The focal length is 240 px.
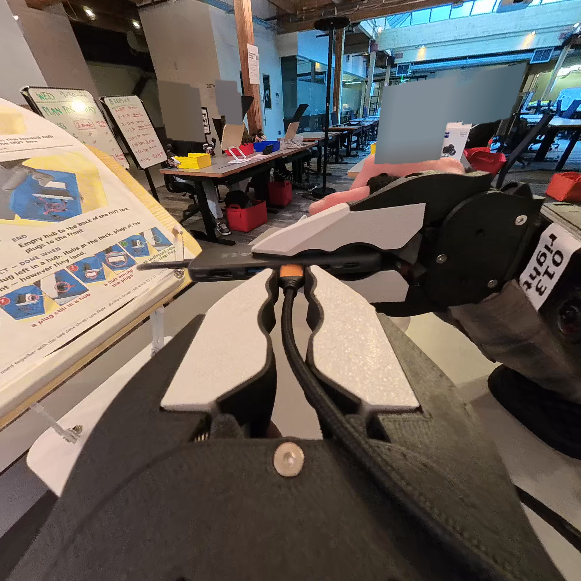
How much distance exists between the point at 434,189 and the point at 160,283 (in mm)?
278

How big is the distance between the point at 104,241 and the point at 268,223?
2868mm

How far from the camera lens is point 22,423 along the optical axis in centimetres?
34.0

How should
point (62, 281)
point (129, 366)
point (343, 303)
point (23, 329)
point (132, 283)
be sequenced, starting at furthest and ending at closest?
point (129, 366) > point (132, 283) > point (62, 281) > point (23, 329) > point (343, 303)

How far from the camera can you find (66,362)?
20.7 cm

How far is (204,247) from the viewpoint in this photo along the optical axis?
2580mm

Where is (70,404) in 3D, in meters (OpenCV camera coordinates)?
(-0.325, 0.168, 0.361)

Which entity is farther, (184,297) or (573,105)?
(573,105)

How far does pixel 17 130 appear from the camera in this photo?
0.923 ft

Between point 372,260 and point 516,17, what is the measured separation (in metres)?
8.437

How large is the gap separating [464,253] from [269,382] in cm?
13.7

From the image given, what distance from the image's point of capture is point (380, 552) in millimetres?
38

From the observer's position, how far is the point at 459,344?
0.419m

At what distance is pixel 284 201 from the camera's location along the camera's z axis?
11.452ft

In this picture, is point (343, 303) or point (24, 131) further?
point (24, 131)

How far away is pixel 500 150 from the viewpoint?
2.400 meters

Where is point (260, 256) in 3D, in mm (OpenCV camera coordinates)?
(-19, -21, 152)

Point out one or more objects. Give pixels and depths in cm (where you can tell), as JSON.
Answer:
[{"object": "white table", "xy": [440, 346], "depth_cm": 41.7}, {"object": "black braided cable", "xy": [295, 354]}, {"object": "dark grey hub", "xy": [232, 267], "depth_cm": 14.5}, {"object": "tilted stand", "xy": [78, 251], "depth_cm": 25.8}]
